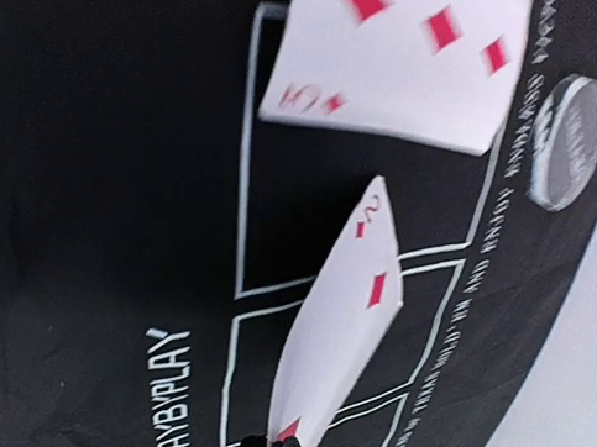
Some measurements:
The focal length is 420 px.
camera-nearest of the spot at (147, 148) and the spot at (330, 133):
the spot at (147, 148)
the spot at (104, 440) depth:
11.0 cm
range to the spot at (161, 188):
8.6 cm
